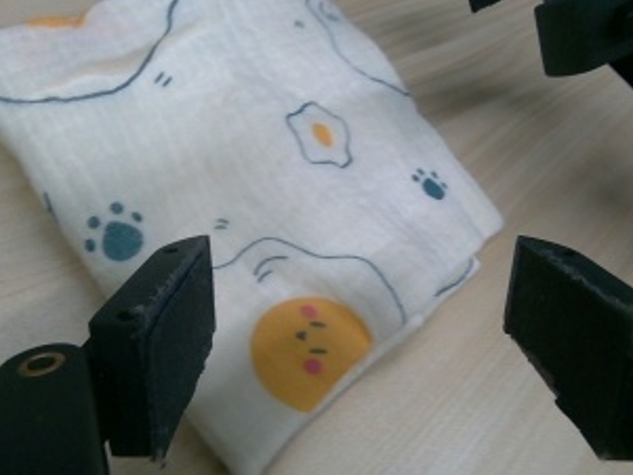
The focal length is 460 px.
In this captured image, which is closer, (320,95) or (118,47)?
(118,47)

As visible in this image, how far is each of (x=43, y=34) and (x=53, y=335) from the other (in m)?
0.088

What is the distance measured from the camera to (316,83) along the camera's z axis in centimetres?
17.9

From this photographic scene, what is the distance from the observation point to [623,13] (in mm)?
125

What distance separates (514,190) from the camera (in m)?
0.222

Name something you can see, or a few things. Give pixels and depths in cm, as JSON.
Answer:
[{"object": "cloth", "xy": [266, 207], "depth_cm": 14.5}]

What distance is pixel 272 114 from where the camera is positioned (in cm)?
15.9

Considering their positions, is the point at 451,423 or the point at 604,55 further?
the point at 451,423

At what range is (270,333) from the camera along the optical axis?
133 millimetres

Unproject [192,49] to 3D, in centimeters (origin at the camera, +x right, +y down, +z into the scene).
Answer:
(-4.3, -6.5, 15.8)

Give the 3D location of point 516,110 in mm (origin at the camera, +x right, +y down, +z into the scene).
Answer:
(113, -72, 255)

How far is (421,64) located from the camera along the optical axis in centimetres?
24.3

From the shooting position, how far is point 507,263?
0.647ft

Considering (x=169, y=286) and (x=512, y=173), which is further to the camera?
(x=512, y=173)

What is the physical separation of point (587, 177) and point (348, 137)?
159mm

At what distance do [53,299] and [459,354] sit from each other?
0.442ft

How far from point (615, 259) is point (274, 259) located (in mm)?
183

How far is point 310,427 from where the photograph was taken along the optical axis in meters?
0.137
